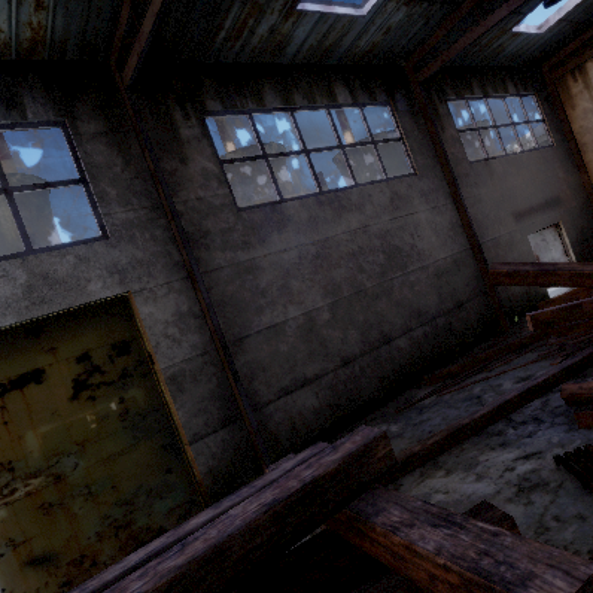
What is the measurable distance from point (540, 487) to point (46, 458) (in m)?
6.58

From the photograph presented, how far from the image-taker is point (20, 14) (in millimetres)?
7102

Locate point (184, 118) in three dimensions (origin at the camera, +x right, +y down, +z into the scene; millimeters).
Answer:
(-2091, -3362, 9181)

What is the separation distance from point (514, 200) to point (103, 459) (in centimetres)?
1337

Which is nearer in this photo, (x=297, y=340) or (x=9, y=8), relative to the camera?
(x=9, y=8)

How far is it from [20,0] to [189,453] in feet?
23.4

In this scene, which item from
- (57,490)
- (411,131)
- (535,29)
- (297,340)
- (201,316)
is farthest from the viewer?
(535,29)

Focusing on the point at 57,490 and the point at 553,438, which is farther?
the point at 57,490

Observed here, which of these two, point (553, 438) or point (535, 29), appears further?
point (535, 29)

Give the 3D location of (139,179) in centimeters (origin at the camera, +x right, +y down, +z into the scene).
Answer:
(-269, -203, 848)

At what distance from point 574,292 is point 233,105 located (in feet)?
24.7

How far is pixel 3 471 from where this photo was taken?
687cm

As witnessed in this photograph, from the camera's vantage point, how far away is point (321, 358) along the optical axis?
31.7 feet

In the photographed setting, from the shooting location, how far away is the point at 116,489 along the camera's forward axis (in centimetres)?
752

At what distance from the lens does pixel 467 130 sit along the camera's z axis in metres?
14.1

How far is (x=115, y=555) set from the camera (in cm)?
733

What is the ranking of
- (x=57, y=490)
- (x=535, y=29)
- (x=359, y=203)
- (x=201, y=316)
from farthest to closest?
(x=535, y=29) > (x=359, y=203) > (x=201, y=316) > (x=57, y=490)

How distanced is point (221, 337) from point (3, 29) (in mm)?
5579

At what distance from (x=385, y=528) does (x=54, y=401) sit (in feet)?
21.6

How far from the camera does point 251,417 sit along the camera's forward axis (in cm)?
836

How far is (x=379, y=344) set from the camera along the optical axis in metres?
10.5

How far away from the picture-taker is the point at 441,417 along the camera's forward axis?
8.14 m

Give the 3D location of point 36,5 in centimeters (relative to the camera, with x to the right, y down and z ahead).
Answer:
(-367, -414, 706)
